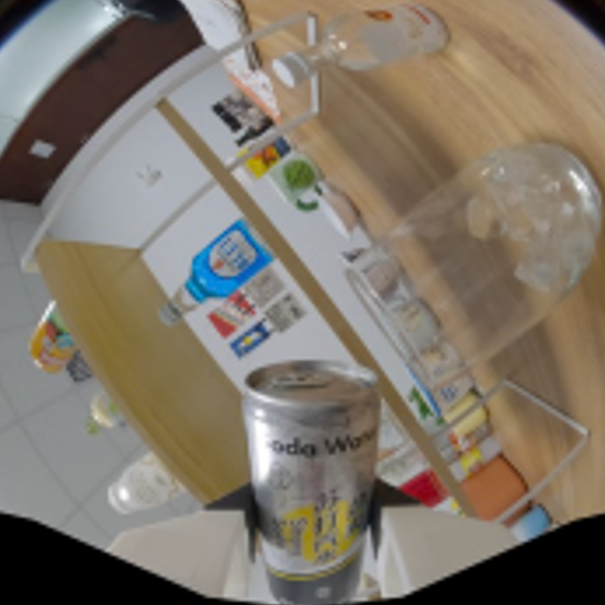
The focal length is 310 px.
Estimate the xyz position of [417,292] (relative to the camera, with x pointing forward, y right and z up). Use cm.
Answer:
(8.9, 3.5, 0.4)

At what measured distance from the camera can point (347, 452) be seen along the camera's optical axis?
3.64 inches

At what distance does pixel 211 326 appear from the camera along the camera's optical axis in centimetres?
208.0

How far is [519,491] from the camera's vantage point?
48.2 centimetres

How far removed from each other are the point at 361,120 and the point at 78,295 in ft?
1.08

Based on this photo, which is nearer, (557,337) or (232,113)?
(557,337)

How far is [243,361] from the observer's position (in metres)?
2.08

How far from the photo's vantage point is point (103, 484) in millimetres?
1268

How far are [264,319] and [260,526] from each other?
77.33 inches

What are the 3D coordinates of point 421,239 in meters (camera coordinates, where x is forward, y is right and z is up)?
(0.094, 0.039, 0.021)

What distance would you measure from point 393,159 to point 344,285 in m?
1.72

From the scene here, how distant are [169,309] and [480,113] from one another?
10.05 inches

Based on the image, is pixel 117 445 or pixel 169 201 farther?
pixel 169 201

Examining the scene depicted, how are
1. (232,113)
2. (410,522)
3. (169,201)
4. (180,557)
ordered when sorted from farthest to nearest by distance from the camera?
(169,201), (232,113), (410,522), (180,557)

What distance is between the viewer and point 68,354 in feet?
0.78

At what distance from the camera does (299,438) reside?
0.297 ft

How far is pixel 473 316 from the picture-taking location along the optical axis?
86 millimetres
